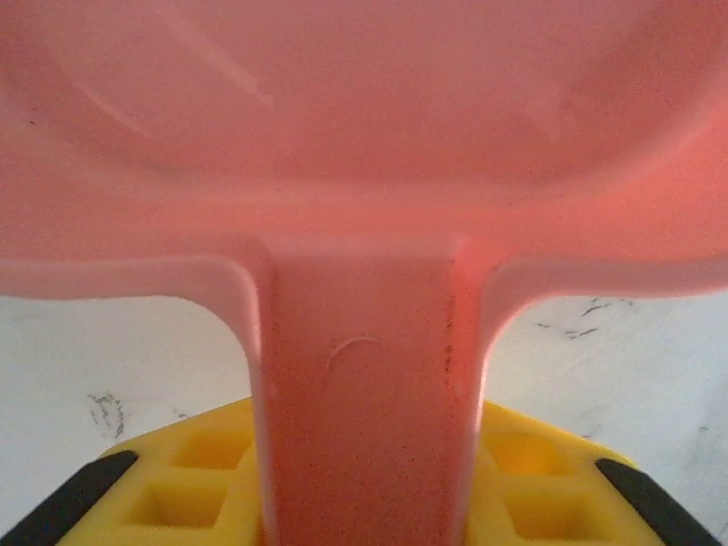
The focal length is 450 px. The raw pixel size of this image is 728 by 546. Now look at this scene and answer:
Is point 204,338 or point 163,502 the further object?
point 204,338

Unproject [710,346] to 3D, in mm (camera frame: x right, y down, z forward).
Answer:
(82, 18, 103)

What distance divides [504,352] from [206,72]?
0.08 meters

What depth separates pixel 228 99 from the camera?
0.07m

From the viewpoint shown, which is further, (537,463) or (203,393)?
(203,393)

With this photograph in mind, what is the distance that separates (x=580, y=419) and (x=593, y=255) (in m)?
0.08

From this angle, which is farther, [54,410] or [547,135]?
[54,410]

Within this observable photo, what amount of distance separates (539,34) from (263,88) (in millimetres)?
46

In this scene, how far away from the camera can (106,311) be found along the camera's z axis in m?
0.09

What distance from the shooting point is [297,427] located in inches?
2.05

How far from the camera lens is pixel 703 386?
108 millimetres

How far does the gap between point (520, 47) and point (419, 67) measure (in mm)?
17

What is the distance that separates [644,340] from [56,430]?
14.2 centimetres

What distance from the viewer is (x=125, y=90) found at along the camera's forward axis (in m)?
0.07

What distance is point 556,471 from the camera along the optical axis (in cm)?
6.5

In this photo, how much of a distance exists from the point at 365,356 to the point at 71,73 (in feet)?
0.22

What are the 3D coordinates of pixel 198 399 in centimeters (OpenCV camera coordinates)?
(-3.9, 3.1, 10.5)

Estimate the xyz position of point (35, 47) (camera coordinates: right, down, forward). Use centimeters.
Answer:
(-5.3, -3.6, 7.1)

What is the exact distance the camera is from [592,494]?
0.183 feet

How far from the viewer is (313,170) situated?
76 mm

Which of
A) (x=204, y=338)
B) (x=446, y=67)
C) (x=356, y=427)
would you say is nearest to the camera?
(x=356, y=427)

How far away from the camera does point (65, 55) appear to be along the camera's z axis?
7.1 centimetres

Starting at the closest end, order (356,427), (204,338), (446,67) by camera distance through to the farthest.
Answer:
(356,427) → (446,67) → (204,338)
